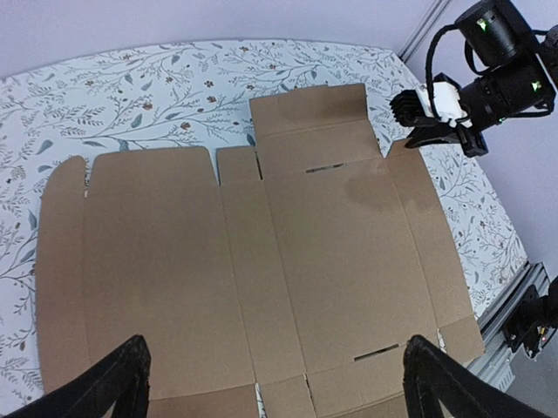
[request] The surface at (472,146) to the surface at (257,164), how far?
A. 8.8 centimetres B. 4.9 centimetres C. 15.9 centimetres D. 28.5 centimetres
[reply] D. 28.5 centimetres
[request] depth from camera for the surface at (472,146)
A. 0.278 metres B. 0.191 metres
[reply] A. 0.278 metres
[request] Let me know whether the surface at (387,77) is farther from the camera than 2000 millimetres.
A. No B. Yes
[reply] A. No
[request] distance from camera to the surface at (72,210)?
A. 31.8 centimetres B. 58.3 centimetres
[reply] A. 31.8 centimetres
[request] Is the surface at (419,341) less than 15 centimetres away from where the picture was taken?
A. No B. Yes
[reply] B. Yes
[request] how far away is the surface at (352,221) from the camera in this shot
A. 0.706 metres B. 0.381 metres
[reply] B. 0.381 metres
